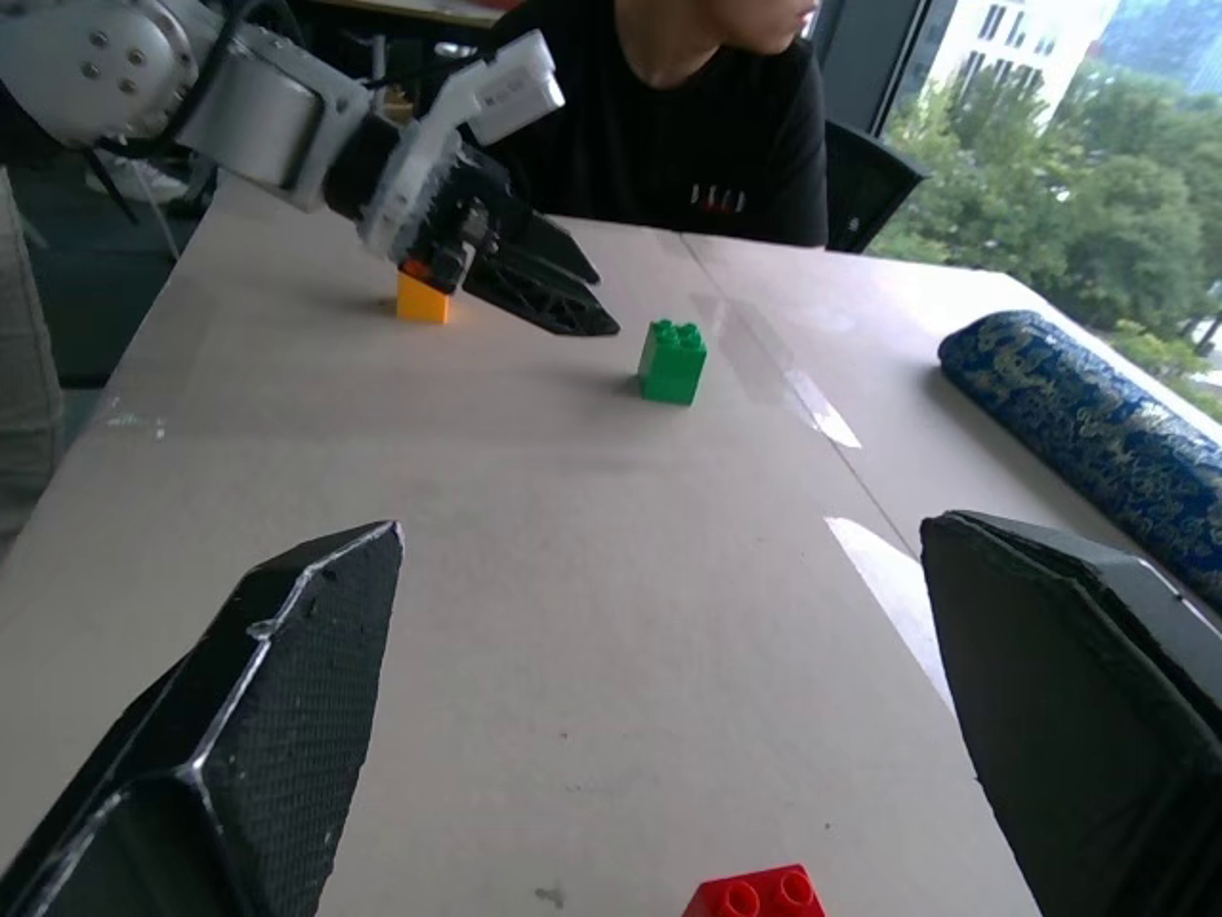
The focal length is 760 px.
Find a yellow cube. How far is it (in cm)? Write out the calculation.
Pixel: (413, 300)
Edges: (398, 296), (448, 301)
Apparent size = √((448 − 398)² + (301 − 296)²) = 50 px
True size ≈ 3.0 cm
Distance = focal length × true size / apparent size = 760 × 3.0 / 50 = 45.6 cm
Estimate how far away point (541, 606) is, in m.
0.304
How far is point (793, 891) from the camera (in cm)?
19.5
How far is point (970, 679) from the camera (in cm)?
8.7
